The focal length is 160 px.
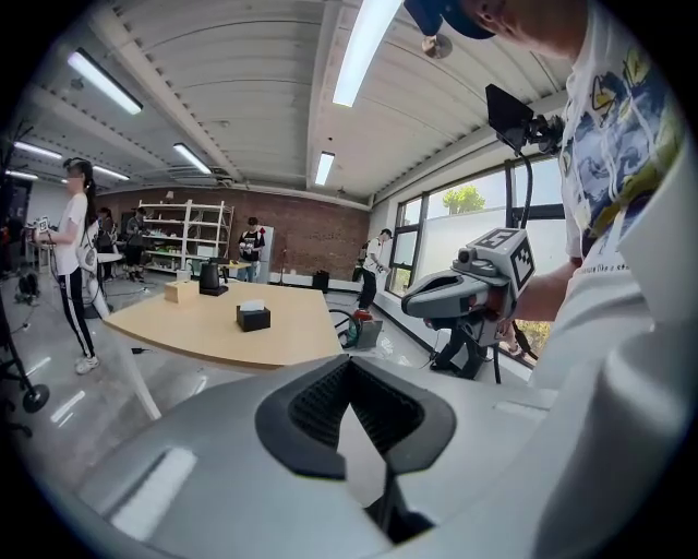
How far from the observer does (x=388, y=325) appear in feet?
9.180

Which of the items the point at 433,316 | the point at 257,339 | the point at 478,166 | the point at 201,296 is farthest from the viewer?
the point at 478,166

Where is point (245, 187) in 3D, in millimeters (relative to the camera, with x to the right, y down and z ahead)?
(-2569, -2264, 3464)

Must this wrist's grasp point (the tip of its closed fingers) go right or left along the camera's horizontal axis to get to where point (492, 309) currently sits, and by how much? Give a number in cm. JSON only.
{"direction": "right", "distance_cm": 18.0}

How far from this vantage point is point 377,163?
2.653 m

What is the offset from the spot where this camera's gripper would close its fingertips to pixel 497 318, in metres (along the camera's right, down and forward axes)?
(0.190, 0.001, 0.059)

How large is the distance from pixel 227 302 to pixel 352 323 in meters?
1.490

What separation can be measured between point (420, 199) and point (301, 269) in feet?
11.181

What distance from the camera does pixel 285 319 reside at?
29.75 inches

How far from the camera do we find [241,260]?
110.69 inches

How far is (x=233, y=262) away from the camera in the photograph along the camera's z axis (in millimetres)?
2204

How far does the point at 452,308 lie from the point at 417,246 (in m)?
3.085

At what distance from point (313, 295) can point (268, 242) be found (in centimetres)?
298.9

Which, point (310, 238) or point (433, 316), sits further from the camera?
point (310, 238)

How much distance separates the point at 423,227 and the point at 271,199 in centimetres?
377.9

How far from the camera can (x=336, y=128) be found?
6.028ft

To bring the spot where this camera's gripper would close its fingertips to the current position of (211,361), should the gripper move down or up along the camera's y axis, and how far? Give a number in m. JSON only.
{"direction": "down", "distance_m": 0.211}

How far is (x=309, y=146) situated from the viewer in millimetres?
2074

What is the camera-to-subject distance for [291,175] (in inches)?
124.00

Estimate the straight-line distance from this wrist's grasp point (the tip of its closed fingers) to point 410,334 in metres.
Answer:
2.727

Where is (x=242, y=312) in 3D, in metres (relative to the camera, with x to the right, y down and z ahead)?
(-0.407, 0.139, 0.567)

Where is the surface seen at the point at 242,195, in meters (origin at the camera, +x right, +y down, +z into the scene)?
(-2.787, -2.147, 3.674)

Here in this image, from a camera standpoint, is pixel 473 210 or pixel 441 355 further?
pixel 473 210

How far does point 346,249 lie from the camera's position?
4.657m

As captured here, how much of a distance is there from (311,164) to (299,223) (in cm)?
178.1

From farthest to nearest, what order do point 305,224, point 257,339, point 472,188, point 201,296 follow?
point 305,224 → point 472,188 → point 201,296 → point 257,339

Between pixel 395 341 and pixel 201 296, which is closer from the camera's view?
pixel 201 296
